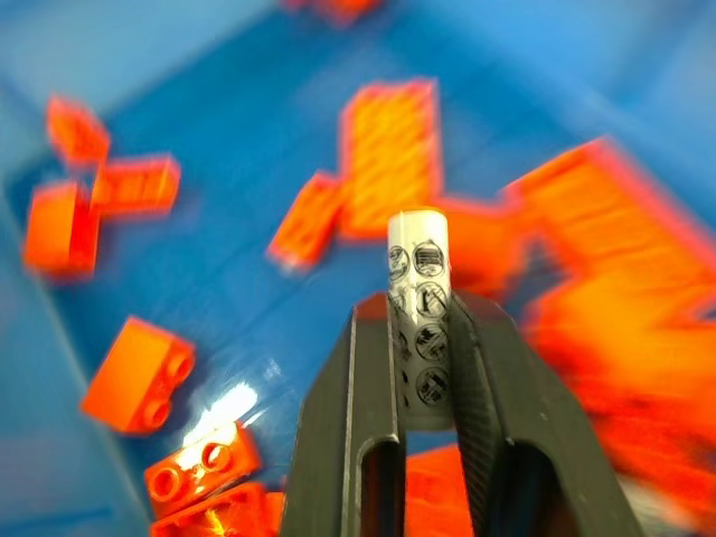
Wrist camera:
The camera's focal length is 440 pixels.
The battery at 417,302 from pixel 116,364, distance? Answer in millimeters. Leave out the unit. -> 102
From the camera's viewpoint, is pixel 139,378 closer in than the battery at 417,302? -> No.
Given pixel 248,175 and pixel 286,314, return the one farther from the camera. -> pixel 248,175
Which is farther away in this picture, pixel 92,273 or pixel 225,446? -> pixel 92,273
what is distance of pixel 234,482 to the camera
Answer in millimeters. Leave out the unit. -> 129
Give me the range from the camera to pixel 116,364. Answer in millimeters. Leave out the unit. -> 138
